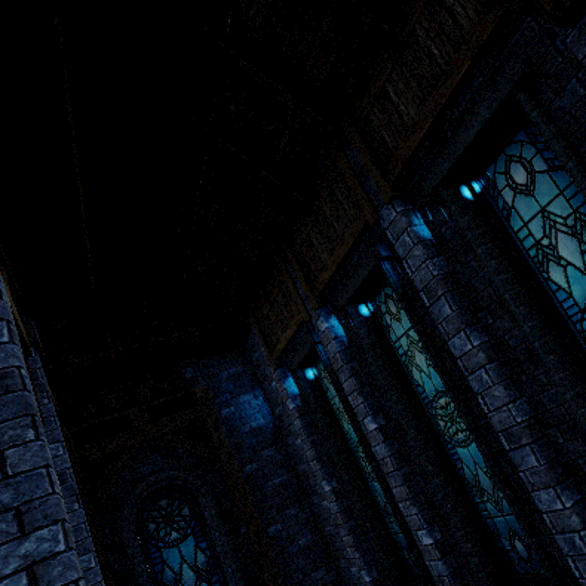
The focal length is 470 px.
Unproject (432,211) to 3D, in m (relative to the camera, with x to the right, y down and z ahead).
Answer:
(1.77, -1.00, 5.80)

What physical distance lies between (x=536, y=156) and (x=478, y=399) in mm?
2968

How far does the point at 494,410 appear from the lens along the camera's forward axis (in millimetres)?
5159

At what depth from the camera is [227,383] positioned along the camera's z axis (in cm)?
1232

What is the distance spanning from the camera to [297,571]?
34.4 ft

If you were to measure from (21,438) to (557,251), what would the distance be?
196 inches

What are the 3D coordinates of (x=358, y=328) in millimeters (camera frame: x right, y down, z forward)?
(1133, 607, 7747)

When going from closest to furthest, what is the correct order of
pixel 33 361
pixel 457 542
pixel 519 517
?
pixel 519 517 < pixel 457 542 < pixel 33 361

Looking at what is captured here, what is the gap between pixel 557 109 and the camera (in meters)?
4.11

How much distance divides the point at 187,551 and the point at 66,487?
467 cm

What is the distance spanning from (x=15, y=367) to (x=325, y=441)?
7360 mm

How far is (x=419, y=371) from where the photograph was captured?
709 centimetres

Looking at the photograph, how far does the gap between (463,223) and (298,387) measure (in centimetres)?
654

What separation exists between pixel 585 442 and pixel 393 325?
3409mm

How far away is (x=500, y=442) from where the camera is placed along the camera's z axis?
554 centimetres

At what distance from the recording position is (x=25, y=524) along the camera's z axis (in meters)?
3.39

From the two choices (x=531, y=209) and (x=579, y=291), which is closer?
(x=579, y=291)

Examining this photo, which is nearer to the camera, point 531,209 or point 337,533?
point 531,209

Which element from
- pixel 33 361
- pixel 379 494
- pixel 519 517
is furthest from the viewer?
pixel 379 494

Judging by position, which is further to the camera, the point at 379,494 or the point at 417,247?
the point at 379,494

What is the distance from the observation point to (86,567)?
21.7 feet

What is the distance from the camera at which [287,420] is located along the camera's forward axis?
11350 mm

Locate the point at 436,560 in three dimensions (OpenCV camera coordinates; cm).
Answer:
(225, 414, 686)
